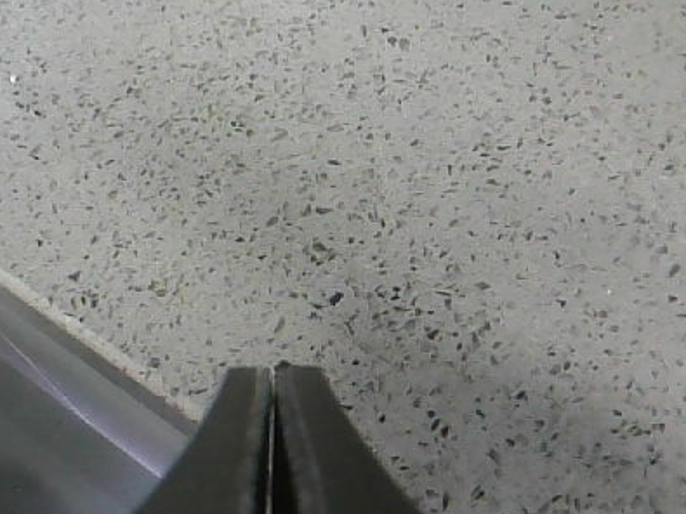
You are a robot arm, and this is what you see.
[request] Is the surface at (466, 483) further away from the camera than the surface at (483, 58)?
[reply] No
[request] Can you tell how far the surface at (410, 283) is from the camera? Answer in metres. Tell me briefly.
[reply] Approximately 0.211 metres.
[request] For this image, determine the depth of the surface at (337, 254). Answer in metres. Tell me briefly.
[reply] Somewhere near 0.214 metres.
[request] How far from the camera would you say the surface at (105, 184) is? Answer in metres. Answer in a sentence.
[reply] It's 0.220 metres away.
[request] Guess how far the surface at (433, 249) is from the lens. Answer in metres. Tell me briefly.
[reply] About 0.215 metres from the camera.
[request] What is the depth value of the surface at (287, 155)? Answer in metres. Answer in a sentence.
[reply] I'd say 0.226 metres.
